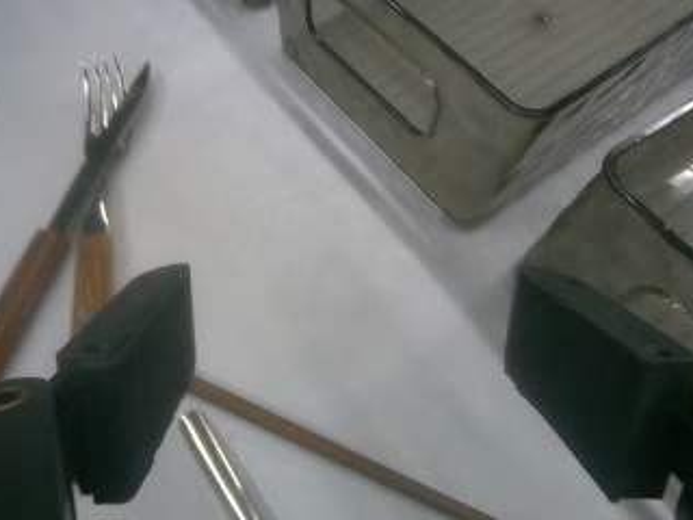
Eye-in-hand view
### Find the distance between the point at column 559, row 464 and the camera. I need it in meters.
About 0.177m.

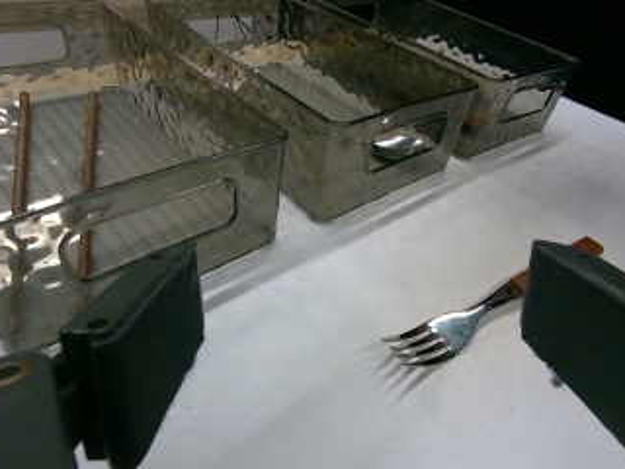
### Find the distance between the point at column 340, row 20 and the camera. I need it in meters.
About 0.417m.

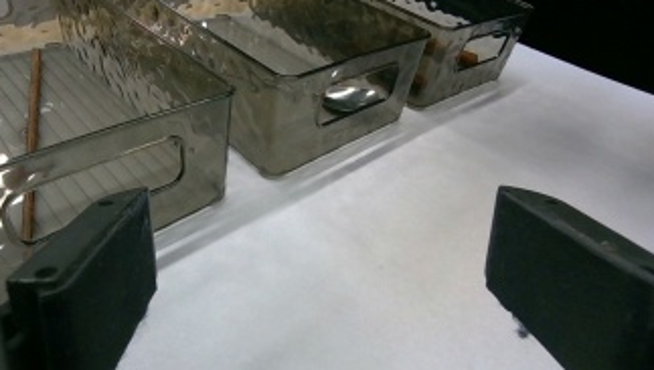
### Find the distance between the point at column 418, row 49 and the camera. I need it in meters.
About 0.330m.

